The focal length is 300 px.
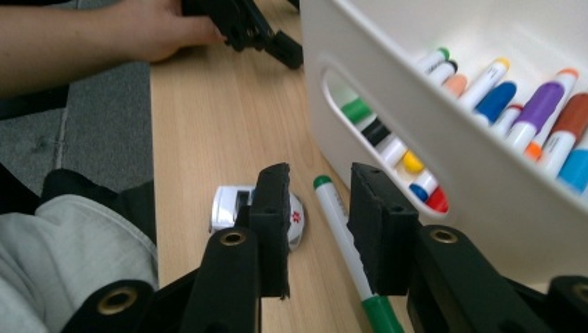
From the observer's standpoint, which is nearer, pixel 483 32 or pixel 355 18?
pixel 355 18

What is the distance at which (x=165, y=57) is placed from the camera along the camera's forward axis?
0.944 feet

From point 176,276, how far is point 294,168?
117mm

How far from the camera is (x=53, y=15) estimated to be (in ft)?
0.86

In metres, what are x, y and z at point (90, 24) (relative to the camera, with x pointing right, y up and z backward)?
(-0.179, 0.126, -0.264)

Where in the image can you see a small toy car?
(232, 208)

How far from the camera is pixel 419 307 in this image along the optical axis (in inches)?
2.73

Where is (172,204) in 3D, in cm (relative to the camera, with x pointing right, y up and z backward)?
(-9.4, -3.0, -23.5)

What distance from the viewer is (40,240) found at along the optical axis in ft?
0.89

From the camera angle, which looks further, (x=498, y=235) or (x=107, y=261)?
(x=107, y=261)

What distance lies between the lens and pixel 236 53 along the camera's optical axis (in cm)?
30.7

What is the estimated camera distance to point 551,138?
0.22 m

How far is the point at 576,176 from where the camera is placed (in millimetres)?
205

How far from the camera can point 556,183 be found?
2.94 inches

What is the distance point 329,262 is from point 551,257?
0.14 m

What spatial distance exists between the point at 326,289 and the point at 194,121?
0.18m

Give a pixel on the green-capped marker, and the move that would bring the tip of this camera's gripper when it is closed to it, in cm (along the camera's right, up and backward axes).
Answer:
(337, 221), offset (2.2, -3.1, -9.6)

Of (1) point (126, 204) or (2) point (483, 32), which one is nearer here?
(2) point (483, 32)

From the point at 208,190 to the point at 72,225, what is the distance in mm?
141
